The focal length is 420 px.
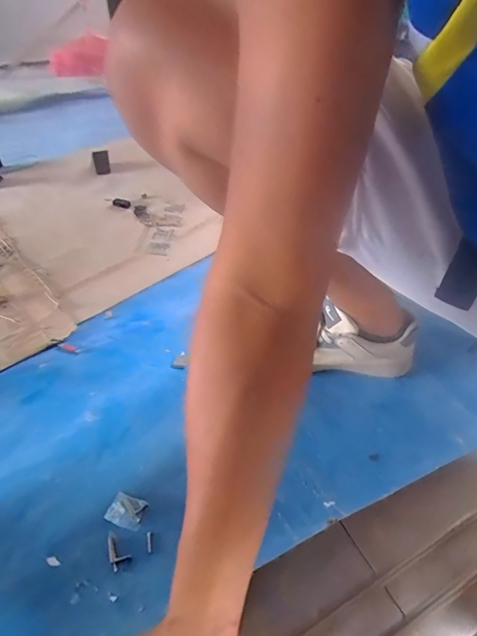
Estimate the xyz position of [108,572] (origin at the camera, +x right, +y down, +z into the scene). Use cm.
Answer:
(-14.0, 27.3, 44.6)

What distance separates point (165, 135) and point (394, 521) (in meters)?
0.50

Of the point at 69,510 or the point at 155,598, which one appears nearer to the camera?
the point at 155,598

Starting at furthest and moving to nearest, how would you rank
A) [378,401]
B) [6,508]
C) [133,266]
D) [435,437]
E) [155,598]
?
1. [133,266]
2. [378,401]
3. [435,437]
4. [6,508]
5. [155,598]

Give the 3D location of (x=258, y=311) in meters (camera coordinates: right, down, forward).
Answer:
(0.015, -0.005, 0.307)

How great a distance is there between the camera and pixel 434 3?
197mm

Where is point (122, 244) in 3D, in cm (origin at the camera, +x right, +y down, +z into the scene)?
(-23.7, -15.0, 85.2)

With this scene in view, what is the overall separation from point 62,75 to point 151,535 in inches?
54.36

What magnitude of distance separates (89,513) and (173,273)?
451 mm

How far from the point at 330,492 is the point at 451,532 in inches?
5.55

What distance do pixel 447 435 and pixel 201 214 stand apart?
0.65 m

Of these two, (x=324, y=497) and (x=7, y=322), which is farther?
(x=7, y=322)

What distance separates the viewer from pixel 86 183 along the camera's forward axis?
3.282ft

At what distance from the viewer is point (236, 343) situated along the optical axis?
0.31m

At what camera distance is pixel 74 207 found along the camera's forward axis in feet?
3.04

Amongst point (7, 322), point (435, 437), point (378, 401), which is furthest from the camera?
point (7, 322)

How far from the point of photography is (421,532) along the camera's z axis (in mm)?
490

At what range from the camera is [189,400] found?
0.34m

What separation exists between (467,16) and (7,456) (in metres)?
0.62

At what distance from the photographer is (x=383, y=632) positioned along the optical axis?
415mm

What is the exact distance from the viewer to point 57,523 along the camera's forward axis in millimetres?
484

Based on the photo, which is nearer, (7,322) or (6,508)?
(6,508)

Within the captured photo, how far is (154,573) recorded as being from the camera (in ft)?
1.45
